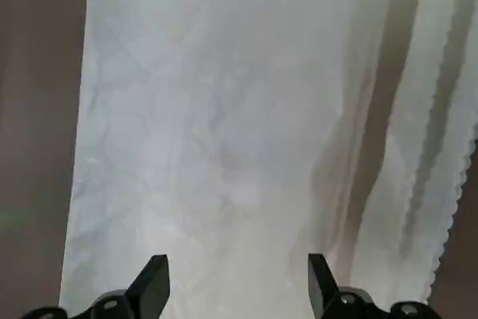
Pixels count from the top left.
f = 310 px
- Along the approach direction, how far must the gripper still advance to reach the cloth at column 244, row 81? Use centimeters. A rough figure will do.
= 7
